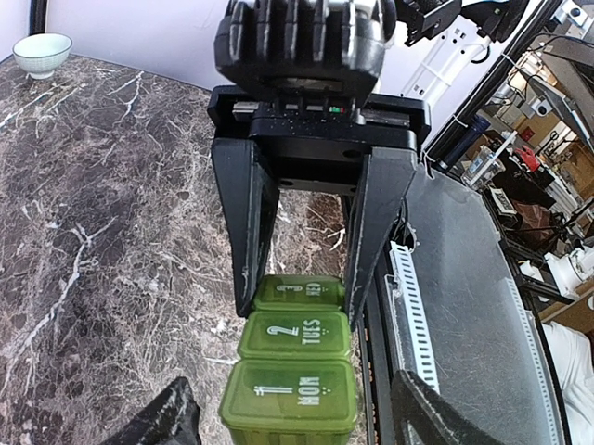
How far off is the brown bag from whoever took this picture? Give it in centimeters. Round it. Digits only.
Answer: 283
